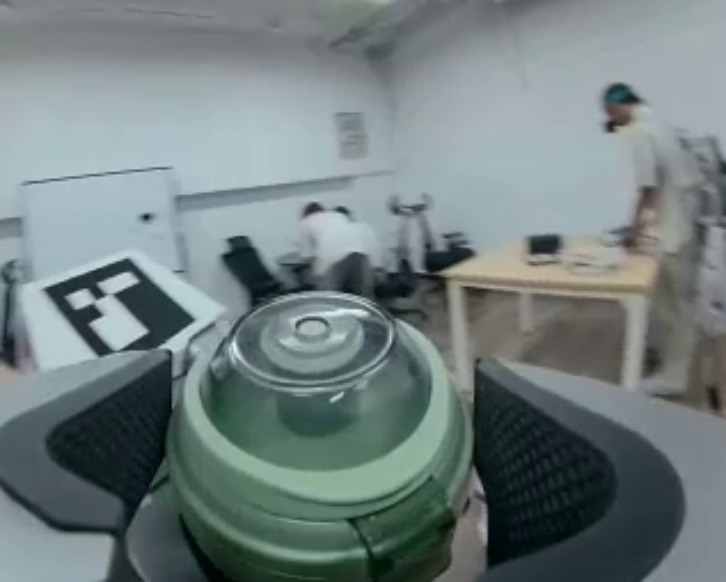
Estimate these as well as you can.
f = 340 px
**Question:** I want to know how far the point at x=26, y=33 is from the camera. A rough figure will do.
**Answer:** Close to 150 centimetres.

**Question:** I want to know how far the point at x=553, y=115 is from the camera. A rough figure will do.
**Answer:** Close to 269 centimetres.

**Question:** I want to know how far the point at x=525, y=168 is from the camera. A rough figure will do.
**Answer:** Close to 308 centimetres.

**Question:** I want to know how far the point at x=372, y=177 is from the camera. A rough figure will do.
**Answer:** Close to 408 centimetres.

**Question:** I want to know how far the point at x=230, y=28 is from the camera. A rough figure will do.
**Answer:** Close to 259 centimetres.

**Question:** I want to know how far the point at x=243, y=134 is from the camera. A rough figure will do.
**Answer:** Close to 297 centimetres.

